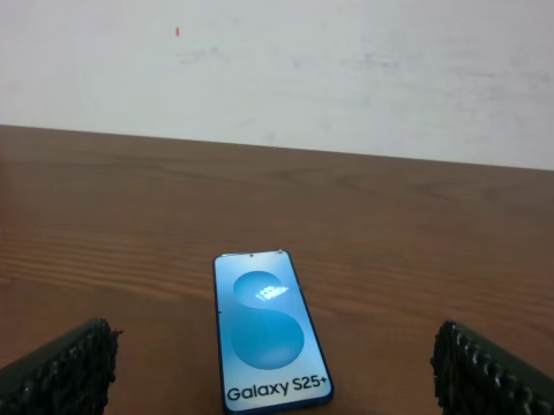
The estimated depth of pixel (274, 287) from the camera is 331 mm.
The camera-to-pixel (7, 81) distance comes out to 605 mm.
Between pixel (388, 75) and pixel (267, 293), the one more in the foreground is pixel (267, 293).
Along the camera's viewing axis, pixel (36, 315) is 302 mm out.
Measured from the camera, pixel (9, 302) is 311 mm away.
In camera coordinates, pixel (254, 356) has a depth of 271 mm.
